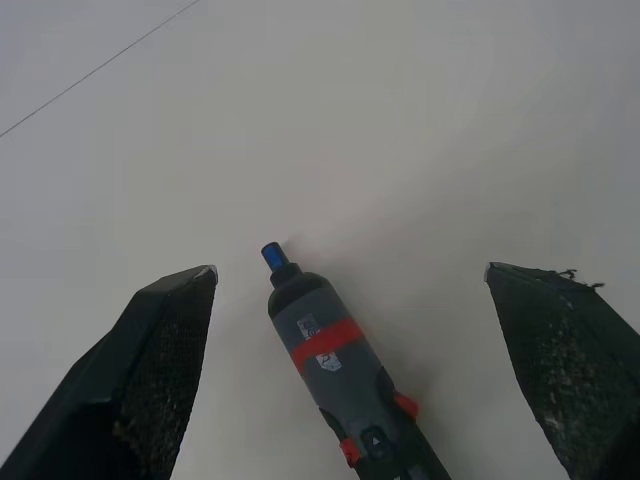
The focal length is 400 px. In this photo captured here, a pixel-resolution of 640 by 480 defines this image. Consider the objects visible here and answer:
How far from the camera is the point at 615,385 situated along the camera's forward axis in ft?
0.19

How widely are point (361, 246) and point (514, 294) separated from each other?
0.325 feet

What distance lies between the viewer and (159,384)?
2.59 inches

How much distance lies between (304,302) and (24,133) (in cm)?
24.3

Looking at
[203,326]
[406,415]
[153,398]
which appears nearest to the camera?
[153,398]

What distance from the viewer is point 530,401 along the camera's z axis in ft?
0.27

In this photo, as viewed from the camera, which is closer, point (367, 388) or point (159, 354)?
point (159, 354)

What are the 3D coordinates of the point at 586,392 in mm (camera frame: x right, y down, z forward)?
(44, 25, 64)

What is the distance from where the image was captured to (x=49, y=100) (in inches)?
10.56

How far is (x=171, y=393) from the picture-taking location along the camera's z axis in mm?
70

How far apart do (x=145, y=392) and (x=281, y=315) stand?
0.310 feet

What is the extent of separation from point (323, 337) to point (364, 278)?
0.134ft

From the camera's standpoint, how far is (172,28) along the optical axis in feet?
0.87

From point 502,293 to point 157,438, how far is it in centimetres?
7.9

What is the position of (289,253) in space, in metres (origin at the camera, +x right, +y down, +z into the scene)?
(-0.015, 0.007, 0.188)

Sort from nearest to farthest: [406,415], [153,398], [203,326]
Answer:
[153,398], [203,326], [406,415]

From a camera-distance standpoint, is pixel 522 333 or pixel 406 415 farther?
pixel 406 415

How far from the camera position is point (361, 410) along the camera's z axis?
0.14m

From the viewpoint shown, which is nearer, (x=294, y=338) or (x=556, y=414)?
(x=556, y=414)

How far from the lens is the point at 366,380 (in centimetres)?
14.0

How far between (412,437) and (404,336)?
4.2cm

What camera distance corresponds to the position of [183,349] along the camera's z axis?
76 millimetres

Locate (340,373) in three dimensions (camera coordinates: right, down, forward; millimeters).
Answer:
(7, 48, 141)
